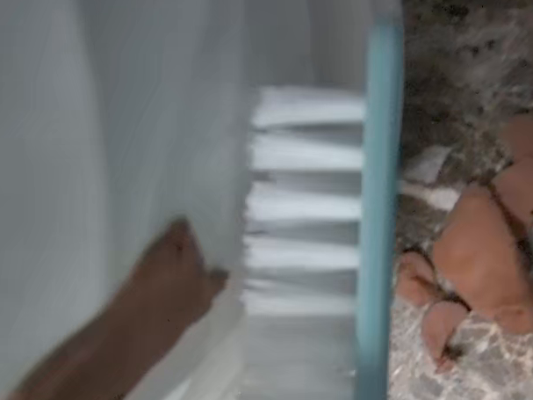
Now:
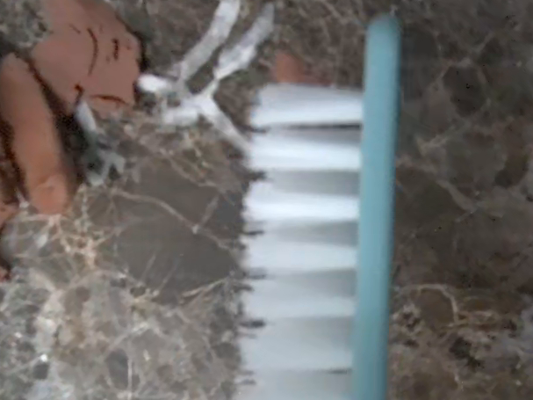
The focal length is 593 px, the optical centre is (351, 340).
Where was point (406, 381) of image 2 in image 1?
out of view
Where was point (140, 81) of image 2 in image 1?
out of view
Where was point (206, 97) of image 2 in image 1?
out of view
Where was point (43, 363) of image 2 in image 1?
out of view
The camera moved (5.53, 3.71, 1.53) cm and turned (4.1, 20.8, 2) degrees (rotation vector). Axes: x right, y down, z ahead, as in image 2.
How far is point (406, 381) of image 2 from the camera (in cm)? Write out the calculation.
Same point in image 1: out of view, so can't triangulate
Estimated depth ~ 14.7 cm
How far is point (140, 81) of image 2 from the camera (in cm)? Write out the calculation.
Same point in image 1: out of view, so can't triangulate
Estimated depth ~ 14.4 cm
